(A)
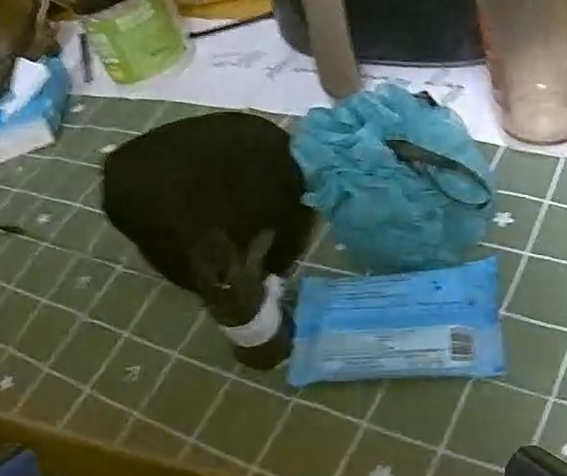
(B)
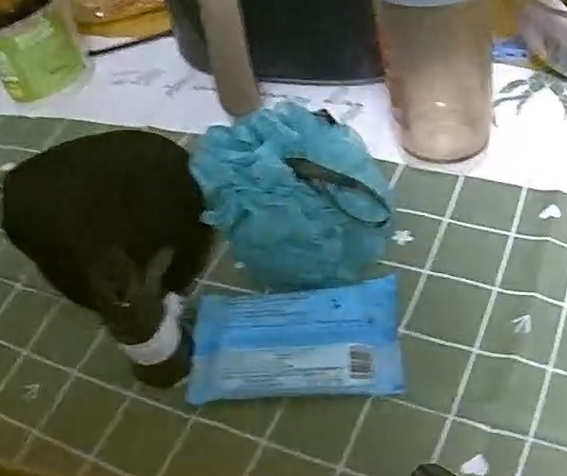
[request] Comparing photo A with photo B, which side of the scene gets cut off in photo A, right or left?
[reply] Right.
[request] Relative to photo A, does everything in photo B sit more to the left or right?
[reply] Left.
